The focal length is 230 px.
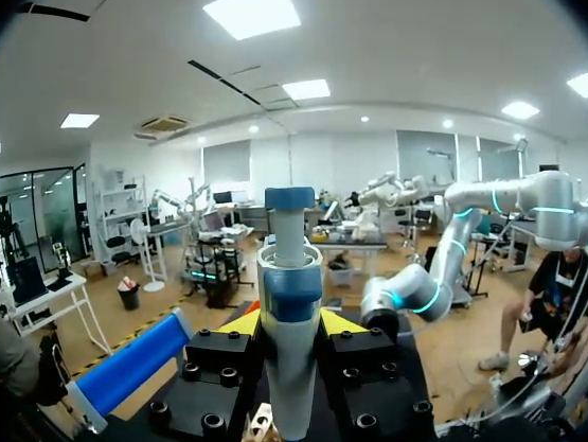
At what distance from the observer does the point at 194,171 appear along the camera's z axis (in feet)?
19.244

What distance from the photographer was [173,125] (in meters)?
3.523

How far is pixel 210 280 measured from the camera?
2528 mm

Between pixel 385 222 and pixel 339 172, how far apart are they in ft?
5.112

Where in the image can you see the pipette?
(289,311)

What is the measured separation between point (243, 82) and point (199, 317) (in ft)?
9.195

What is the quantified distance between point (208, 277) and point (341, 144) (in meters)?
4.086

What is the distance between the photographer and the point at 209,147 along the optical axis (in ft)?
19.156

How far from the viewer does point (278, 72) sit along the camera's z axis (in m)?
2.266

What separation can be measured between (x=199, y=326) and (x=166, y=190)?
166.77 inches

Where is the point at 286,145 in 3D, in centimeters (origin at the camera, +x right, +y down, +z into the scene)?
(-17.5, -184.7, 531.7)

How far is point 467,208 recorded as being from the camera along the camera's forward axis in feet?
1.808

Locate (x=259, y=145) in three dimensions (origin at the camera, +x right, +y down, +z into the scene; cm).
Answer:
(-88.5, -193.0, 550.0)

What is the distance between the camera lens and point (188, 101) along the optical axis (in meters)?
2.696

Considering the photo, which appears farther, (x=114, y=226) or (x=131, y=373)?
(x=114, y=226)

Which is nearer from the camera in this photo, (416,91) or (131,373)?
(131,373)

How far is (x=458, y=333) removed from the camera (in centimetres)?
141.1

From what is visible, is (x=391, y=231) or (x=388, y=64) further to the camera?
(x=391, y=231)
